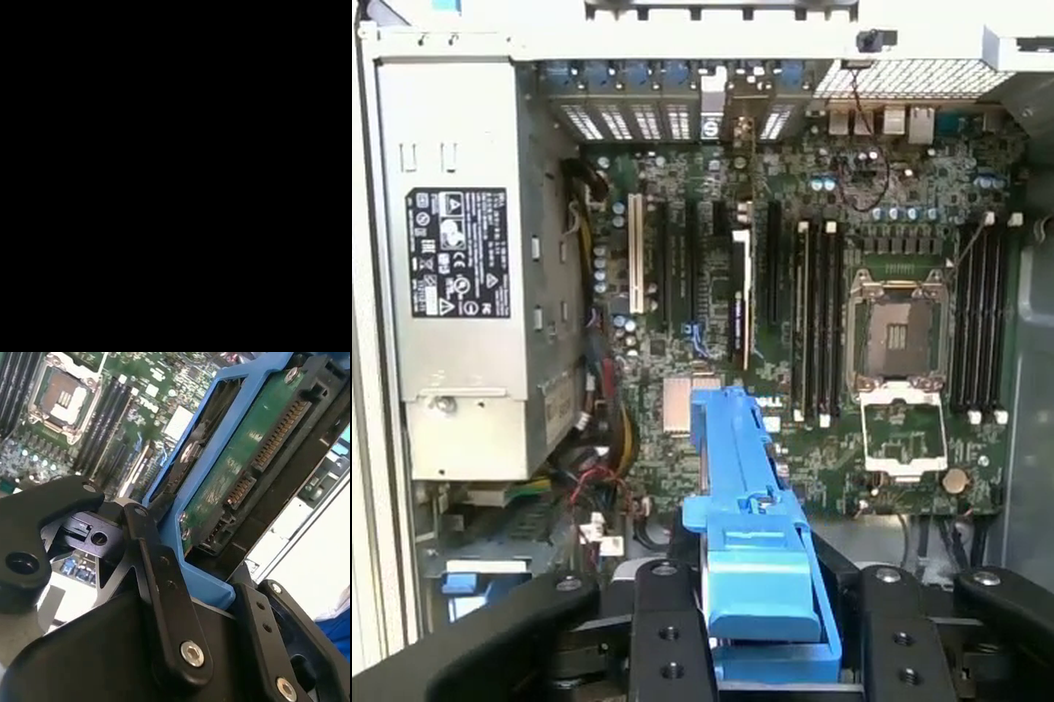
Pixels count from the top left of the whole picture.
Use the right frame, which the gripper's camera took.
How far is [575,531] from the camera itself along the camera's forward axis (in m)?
0.398

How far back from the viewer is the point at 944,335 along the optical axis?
0.447 metres

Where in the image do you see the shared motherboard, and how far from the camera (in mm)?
[813, 291], 437 mm

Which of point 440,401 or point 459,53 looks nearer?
point 459,53

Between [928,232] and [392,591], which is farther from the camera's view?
[928,232]

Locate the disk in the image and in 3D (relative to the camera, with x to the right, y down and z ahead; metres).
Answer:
(753,539), at (0.011, 0.041, 0.125)

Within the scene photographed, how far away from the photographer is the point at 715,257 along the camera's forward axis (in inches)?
17.20

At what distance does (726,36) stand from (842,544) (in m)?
0.385

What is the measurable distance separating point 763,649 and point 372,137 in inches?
11.37

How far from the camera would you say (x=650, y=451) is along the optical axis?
1.494 ft

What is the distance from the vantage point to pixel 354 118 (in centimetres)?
27.7

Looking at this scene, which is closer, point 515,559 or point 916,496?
point 515,559

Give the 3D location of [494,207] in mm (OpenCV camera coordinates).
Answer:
(-103, -71, 286)

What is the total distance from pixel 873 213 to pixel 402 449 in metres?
0.346

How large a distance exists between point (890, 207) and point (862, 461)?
197mm

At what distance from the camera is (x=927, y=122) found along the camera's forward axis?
39.9cm

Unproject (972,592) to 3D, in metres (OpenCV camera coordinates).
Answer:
(0.051, 0.045, 0.108)

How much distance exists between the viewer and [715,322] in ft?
1.454

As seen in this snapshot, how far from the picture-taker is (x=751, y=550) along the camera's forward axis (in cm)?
12.1
